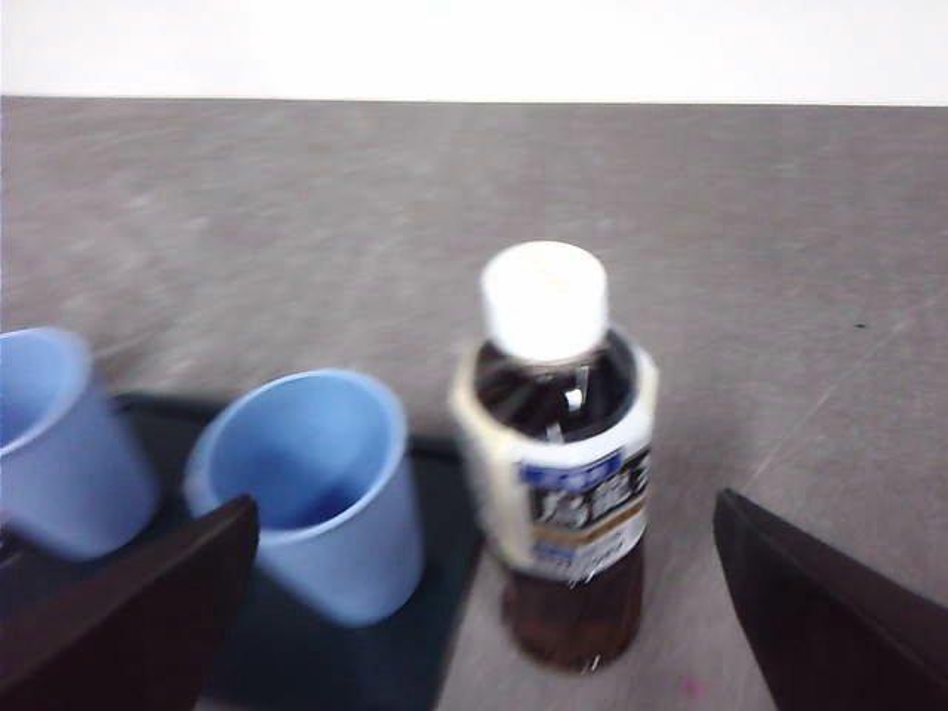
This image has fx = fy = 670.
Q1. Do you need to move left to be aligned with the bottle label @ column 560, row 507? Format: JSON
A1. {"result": false}

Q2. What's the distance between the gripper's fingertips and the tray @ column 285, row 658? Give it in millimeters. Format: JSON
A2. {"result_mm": 242}

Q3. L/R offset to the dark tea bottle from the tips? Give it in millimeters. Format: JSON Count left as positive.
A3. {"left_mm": -18}

